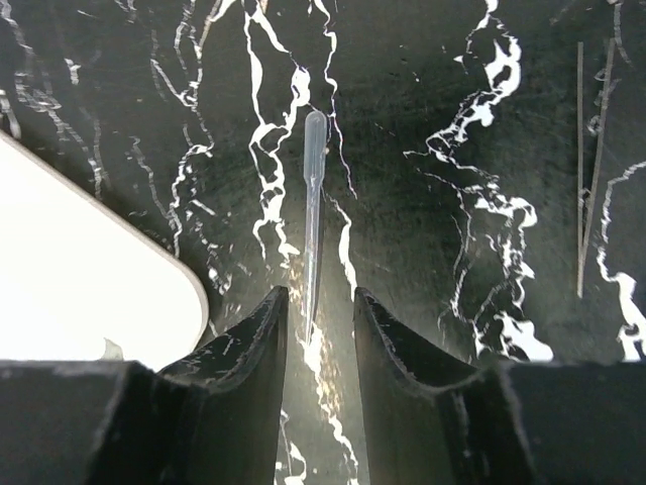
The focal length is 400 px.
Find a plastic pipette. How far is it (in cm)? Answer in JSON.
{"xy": [317, 120], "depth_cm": 21.7}
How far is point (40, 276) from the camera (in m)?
0.299
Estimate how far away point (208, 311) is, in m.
0.271
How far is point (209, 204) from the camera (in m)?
0.254
